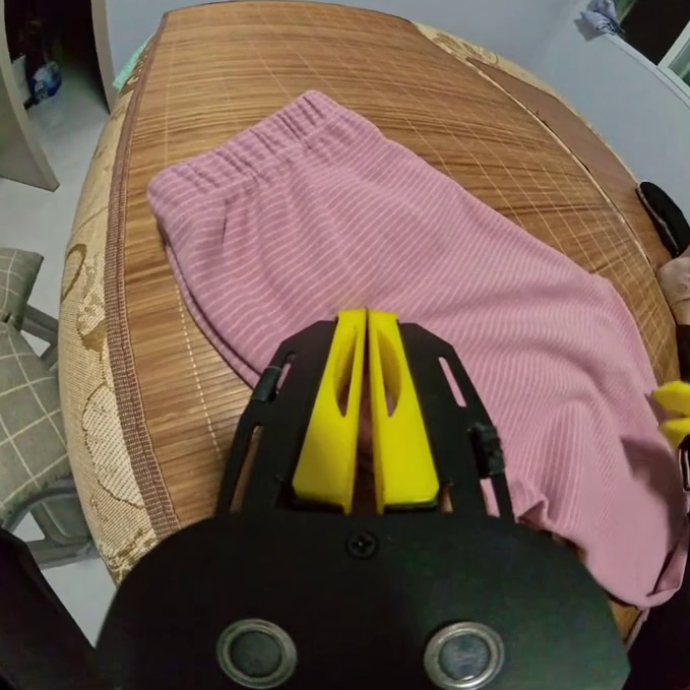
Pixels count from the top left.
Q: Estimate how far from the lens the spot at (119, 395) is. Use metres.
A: Approx. 0.126 metres
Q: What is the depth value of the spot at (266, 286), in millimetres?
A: Approx. 162 millimetres
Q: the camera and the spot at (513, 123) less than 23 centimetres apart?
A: No
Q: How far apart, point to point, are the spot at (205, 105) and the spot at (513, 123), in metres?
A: Approx. 0.522 metres
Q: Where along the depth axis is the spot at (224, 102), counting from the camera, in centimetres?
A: Approx. 21.8 centimetres
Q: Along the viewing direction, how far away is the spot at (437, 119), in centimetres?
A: Approx. 29.9 centimetres
